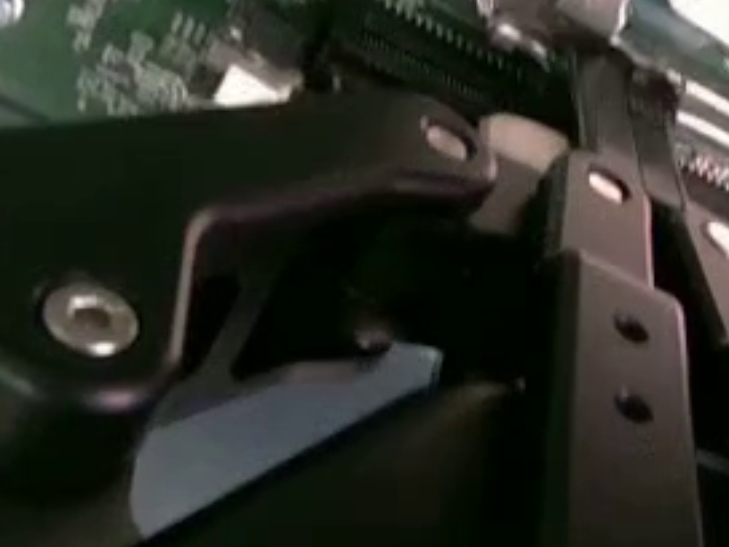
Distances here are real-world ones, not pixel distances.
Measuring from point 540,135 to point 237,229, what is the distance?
2.12 inches

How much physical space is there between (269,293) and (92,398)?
34mm

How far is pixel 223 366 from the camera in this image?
0.324ft

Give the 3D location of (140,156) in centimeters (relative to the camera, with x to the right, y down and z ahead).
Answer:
(-1.8, -1.0, 9.0)

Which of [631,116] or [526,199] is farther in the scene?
[631,116]

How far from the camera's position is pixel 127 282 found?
0.258 ft

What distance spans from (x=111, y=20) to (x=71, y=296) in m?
0.10

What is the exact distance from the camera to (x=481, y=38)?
15.2 cm

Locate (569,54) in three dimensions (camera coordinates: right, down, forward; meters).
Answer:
(0.029, -0.031, 0.146)

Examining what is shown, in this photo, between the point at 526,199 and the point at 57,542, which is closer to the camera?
the point at 57,542

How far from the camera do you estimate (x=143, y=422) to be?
7.5 cm

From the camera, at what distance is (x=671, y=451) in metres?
0.08

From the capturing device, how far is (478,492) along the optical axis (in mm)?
80

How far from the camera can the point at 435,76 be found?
0.15 meters

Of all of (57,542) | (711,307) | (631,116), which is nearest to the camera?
(57,542)

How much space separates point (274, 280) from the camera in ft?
0.34

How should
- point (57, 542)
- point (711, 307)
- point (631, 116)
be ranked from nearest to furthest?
1. point (57, 542)
2. point (711, 307)
3. point (631, 116)

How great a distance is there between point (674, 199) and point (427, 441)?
56 mm

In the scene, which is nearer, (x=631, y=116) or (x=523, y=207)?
(x=523, y=207)

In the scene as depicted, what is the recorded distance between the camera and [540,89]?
154 mm

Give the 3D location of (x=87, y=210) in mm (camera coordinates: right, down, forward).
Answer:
(-20, -5, 83)

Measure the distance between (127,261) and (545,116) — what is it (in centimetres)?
8.9
